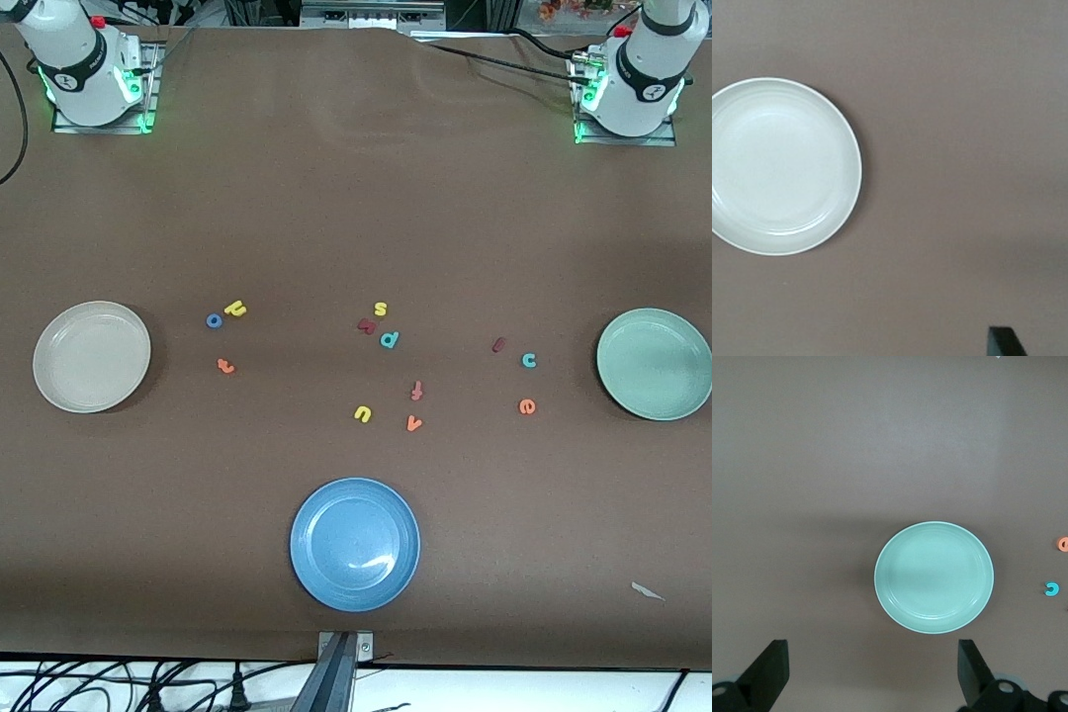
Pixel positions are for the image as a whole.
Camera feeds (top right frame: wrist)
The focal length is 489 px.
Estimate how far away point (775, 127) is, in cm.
54.1
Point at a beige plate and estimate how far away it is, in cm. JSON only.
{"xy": [773, 167], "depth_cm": 55.2}
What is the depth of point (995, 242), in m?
0.560
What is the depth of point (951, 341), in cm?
58.8
